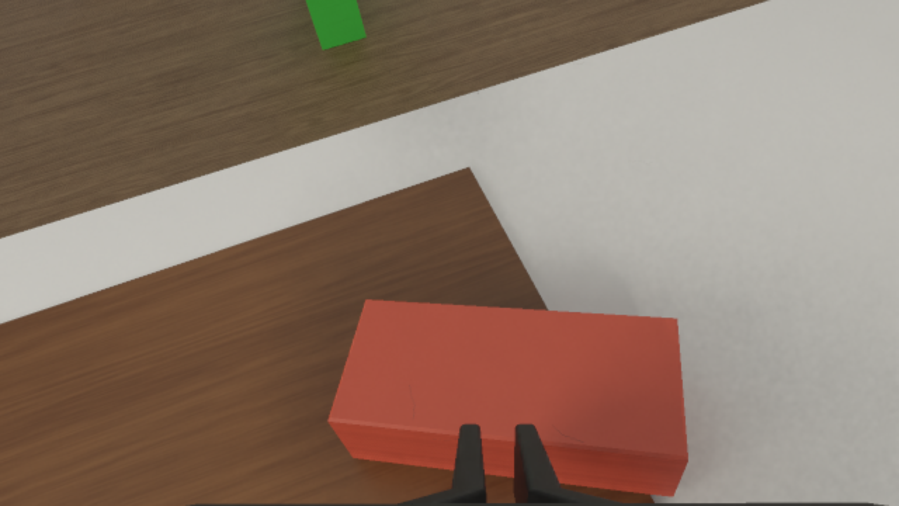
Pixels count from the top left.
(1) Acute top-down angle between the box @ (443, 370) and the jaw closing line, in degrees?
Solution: 10
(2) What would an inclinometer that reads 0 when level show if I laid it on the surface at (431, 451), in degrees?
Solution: 90
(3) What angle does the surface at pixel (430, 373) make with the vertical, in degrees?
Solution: 90
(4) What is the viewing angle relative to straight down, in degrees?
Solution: 41
